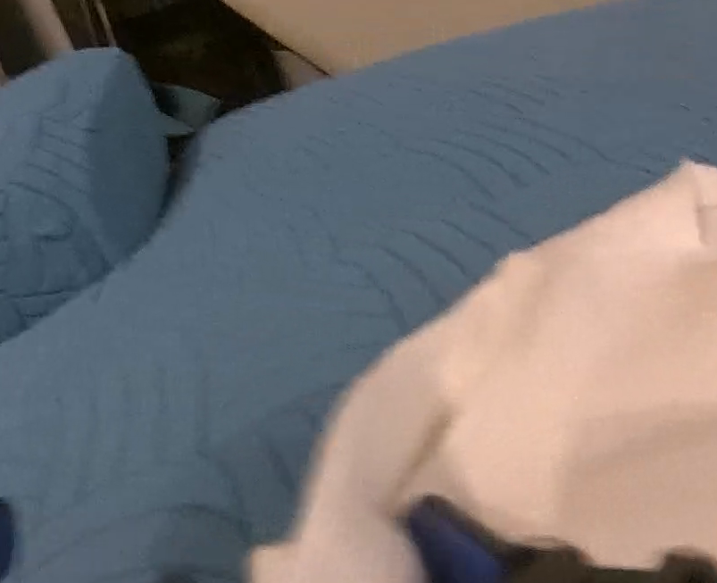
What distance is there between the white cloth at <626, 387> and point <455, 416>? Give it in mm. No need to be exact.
48 millimetres.

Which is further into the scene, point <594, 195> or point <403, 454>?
Point <594, 195>.

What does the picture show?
A pale cloth lies on a blue quilted cover, with a similar blue padded shape at the left and dark gripper parts at the bottom edge.

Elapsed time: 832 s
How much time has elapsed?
832 seconds have elapsed.

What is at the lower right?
A pale, off-white cloth

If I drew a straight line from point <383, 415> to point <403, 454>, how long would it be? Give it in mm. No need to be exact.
13 millimetres.

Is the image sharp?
No, it is somewhat blurry, especially toward the bottom right.

